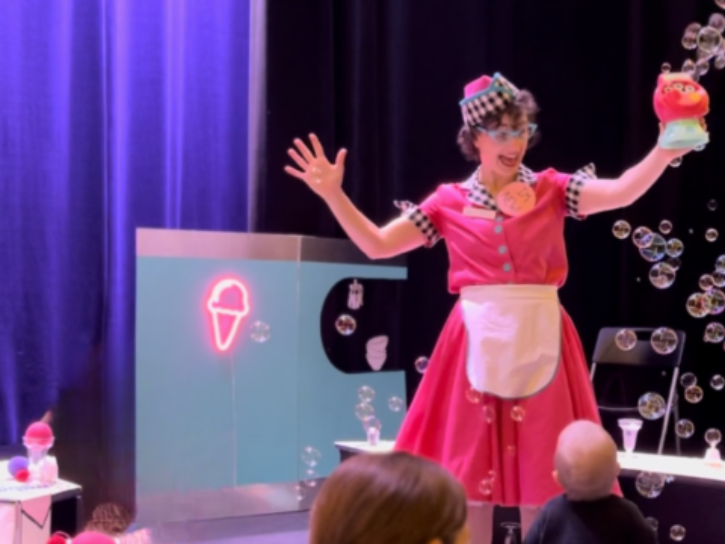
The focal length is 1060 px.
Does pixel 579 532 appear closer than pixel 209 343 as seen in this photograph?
Yes

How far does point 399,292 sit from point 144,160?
3.97 ft

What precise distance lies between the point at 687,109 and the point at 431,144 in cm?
281

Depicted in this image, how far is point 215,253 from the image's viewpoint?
149 inches

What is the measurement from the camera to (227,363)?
380 cm

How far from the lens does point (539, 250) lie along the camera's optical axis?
2.13 meters

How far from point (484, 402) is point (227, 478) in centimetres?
189

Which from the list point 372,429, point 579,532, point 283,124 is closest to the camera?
point 579,532

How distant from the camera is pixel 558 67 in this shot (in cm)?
500

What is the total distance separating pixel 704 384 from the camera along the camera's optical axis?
4.93 m

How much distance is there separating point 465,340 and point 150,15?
2.62 metres

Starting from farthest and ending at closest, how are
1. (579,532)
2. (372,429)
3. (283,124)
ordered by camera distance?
(283,124)
(372,429)
(579,532)

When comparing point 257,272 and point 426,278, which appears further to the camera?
point 426,278

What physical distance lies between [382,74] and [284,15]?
0.52m

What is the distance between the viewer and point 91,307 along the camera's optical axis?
161 inches

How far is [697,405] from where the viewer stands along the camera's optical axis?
4902 millimetres

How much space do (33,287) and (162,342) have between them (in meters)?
0.64

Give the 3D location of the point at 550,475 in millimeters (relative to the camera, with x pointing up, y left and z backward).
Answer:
(-401, -370, -2068)

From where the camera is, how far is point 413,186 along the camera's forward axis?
476 cm

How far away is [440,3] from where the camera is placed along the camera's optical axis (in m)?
4.78

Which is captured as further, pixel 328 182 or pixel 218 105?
pixel 218 105

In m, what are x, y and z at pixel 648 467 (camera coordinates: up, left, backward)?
(-0.55, -0.80, -2.92)

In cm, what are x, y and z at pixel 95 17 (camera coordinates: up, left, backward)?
(95, 99, -410)
